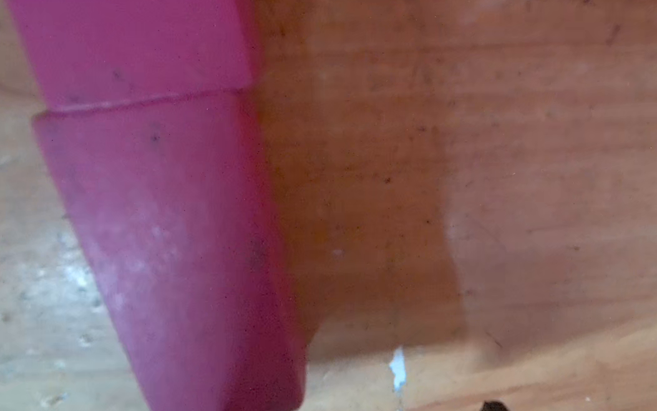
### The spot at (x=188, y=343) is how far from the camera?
0.078 meters.

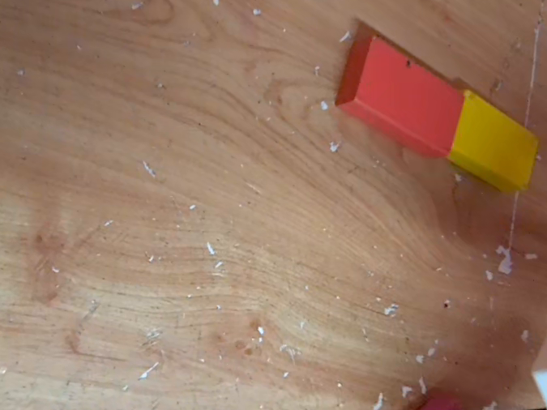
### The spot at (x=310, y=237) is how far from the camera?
0.249 meters.

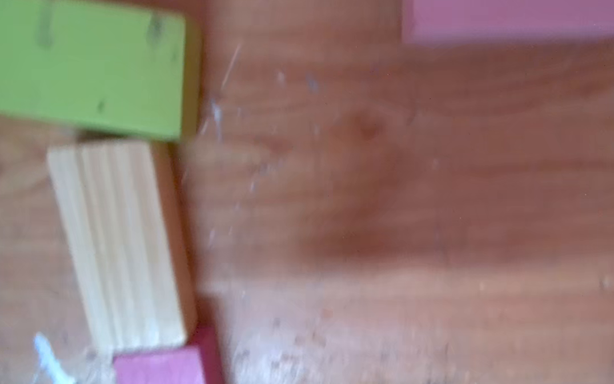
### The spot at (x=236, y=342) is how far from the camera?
0.134 meters.

